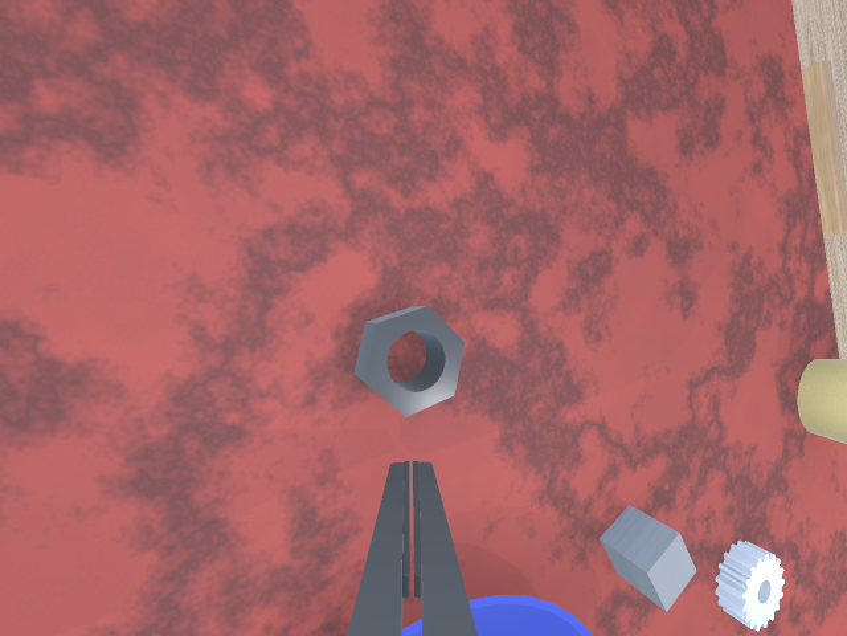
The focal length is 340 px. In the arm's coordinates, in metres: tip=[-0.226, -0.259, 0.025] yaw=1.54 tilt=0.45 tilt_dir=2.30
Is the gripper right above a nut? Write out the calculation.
Nut: pixel (434, 367)
Where the gripper would land: (397, 452)
Error right in the image ~ 0.011 m
Error up in the image ~ 0.032 m
Image right, in the arm's axes = (cos(yaw), sin(yaw)) = (cos(1.54), sin(1.54)) = (0.031, 1.000)
Image up, in the arm's axes = (-sin(yaw), cos(yaw)) = (-1.000, 0.031)
Move = error right * image right + error up * image up = 0.011 * (0.031, 1.000) + 0.032 * (-1.000, 0.031) = (-0.032, 0.012) m
Goal = tip + move = (-0.226, -0.259) + (-0.032, 0.012) = (-0.258, -0.247) m
Length of the move = sqrt((-0.032)**2 + 0.012**2) = 0.034 m
Lined up (within 0.02 m)? 0.034 >= 0.02, so no
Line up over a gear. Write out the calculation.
Gear: pixel (745, 583)
Where the gripper would land: (397, 452)
Error right in the image ~ 0.197 m
Error up in the image ~ -0.098 m
Image right, in the arm's axes = (cos(yaw), sin(yaw)) = (cos(1.54), sin(1.54)) = (0.031, 1.000)
Image up, in the arm's axes = (-sin(yaw), cos(yaw)) = (-1.000, 0.031)
Move = error right * image right + error up * image up = 0.197 * (0.031, 1.000) + (-0.098) * (-1.000, 0.031) = (0.104, 0.194) m
Goal = tip + move = (-0.226, -0.259) + (0.104, 0.194) = (-0.122, -0.065) m
Length of the move = sqrt(0.104**2 + 0.194**2) = 0.220 m
Lined up to begin with (within 0.02 m)? 0.220 >= 0.02, so no
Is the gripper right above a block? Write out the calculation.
Block: pixel (649, 555)
Where the gripper would land: (397, 452)
Error right in the image ~ 0.108 m
Error up in the image ~ -0.055 m
Image right, in the arm's axes = (cos(yaw), sin(yaw)) = (cos(1.54), sin(1.54)) = (0.031, 1.000)
Image up, in the arm's axes = (-sin(yaw), cos(yaw)) = (-1.000, 0.031)
Move = error right * image right + error up * image up = 0.108 * (0.031, 1.000) + (-0.055) * (-1.000, 0.031) = (0.058, 0.106) m
Goal = tip + move = (-0.226, -0.259) + (0.058, 0.106) = (-0.168, -0.153) m
Length of the move = sqrt(0.058**2 + 0.106**2) = 0.121 m
Lined up (within 0.02 m)? 0.121 >= 0.02, so no
